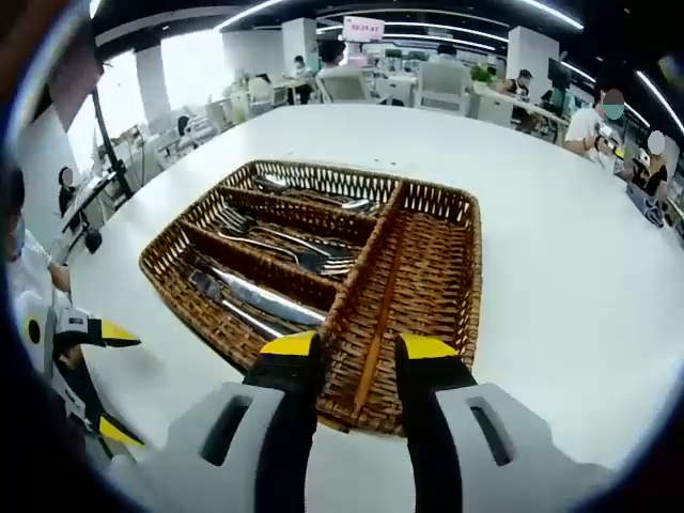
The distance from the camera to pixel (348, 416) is 9.5 cm.
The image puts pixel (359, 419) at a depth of 9.3 cm.
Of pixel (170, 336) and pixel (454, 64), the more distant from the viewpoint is pixel (454, 64).
